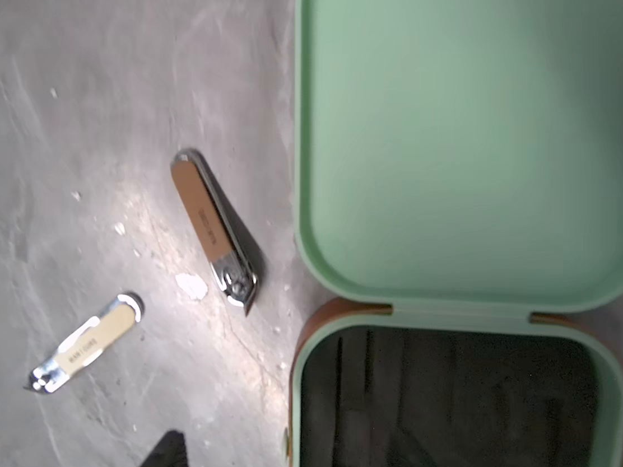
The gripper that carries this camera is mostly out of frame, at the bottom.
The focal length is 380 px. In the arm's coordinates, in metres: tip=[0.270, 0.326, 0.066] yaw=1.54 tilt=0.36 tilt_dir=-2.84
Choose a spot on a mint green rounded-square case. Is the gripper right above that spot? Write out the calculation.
Mint green rounded-square case: pixel (506, 40)
Where the gripper would land: (285, 357)
Gap right in the picture ~ 0.071 m
Gap up in the picture ~ 0.108 m
Picture right, in the arm's axes = (cos(yaw), sin(yaw)) = (cos(1.54), sin(1.54)) = (0.031, 1.000)
Picture up, in the arm's axes = (-sin(yaw), cos(yaw)) = (-1.000, 0.031)
Move = gap right * picture right + gap up * picture up = 0.071 * (0.031, 1.000) + 0.108 * (-1.000, 0.031) = (-0.106, 0.074) m
New position = tip + move = (0.270, 0.326) + (-0.106, 0.074) = (0.164, 0.400) m
Distance to move = sqrt((-0.106)**2 + 0.074**2) = 0.129 m
Lined up (within 0.02 m)? 0.129 >= 0.02, so no
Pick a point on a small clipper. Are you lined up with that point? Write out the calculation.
Small clipper: pixel (233, 272)
Where the gripper would land: (285, 357)
Gap right in the picture ~ -0.019 m
Gap up in the picture ~ 0.034 m
Picture right, in the arm's axes = (cos(yaw), sin(yaw)) = (cos(1.54), sin(1.54)) = (0.031, 1.000)
Picture up, in the arm's axes = (-sin(yaw), cos(yaw)) = (-1.000, 0.031)
Move = gap right * picture right + gap up * picture up = -0.019 * (0.031, 1.000) + 0.034 * (-1.000, 0.031) = (-0.035, -0.018) m
New position = tip + move = (0.270, 0.326) + (-0.035, -0.018) = (0.235, 0.308) m
Distance to move = sqrt((-0.035)**2 + (-0.018)**2) = 0.039 m
Lined up (within 0.02 m)? 0.039 >= 0.02, so no
